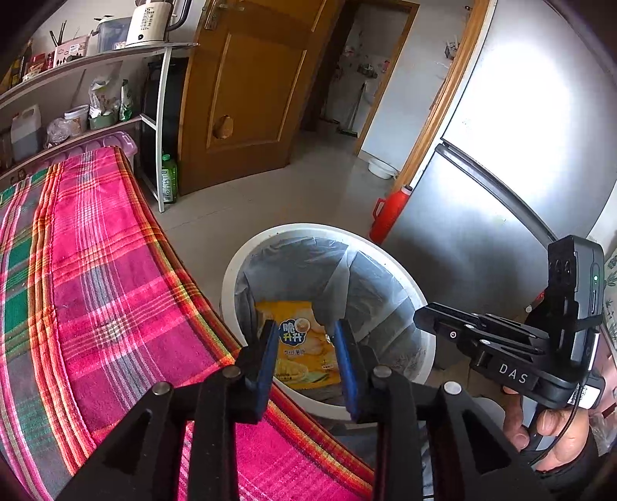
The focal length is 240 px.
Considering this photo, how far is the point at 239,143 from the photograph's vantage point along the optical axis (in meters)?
1.090

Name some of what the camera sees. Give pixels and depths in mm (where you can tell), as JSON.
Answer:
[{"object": "silver fridge", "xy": [501, 192], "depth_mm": 399}, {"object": "yellow snack bag", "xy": [304, 346], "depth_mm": 299}, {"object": "pink plaid cloth", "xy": [96, 288]}, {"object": "green bottle", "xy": [169, 179], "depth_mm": 863}, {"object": "wooden door", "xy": [250, 97], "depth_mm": 919}, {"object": "red thermos", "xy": [389, 211], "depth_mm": 1038}]

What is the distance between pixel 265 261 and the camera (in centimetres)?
28.3

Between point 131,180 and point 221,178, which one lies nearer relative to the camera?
point 131,180

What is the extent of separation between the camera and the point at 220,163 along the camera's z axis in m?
1.080

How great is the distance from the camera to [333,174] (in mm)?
1731

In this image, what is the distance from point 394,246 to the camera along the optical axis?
0.677m

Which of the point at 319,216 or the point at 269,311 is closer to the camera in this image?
the point at 269,311

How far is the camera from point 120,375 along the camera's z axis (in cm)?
9.3

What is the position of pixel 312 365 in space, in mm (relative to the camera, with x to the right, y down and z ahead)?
(9, 125, 278)

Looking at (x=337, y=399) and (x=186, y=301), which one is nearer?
(x=186, y=301)

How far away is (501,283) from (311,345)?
1.745 ft

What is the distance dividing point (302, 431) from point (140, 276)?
0.146 metres

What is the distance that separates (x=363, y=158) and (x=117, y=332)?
2.552 metres

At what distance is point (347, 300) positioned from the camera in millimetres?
364

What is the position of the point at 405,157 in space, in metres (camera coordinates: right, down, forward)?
(0.963, -1.033, 1.964)

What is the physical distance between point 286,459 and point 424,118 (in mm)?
2383

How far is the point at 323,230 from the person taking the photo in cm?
31.6
